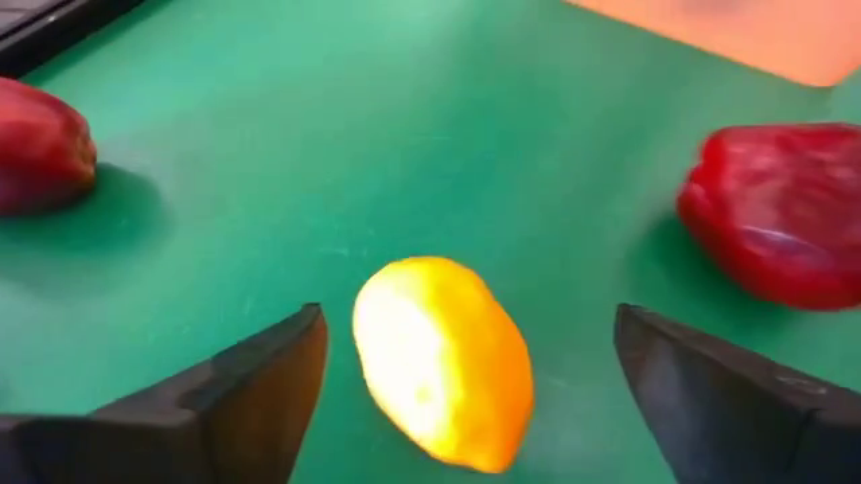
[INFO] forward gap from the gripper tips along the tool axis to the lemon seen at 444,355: 0.9 centimeters
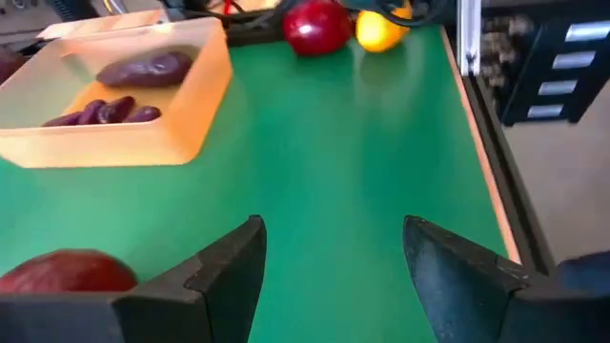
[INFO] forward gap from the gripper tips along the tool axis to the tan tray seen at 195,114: 22.5 centimeters
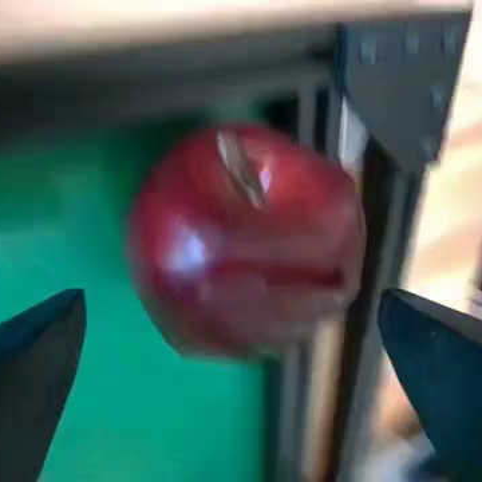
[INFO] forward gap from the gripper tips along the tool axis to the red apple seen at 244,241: 1.2 centimeters
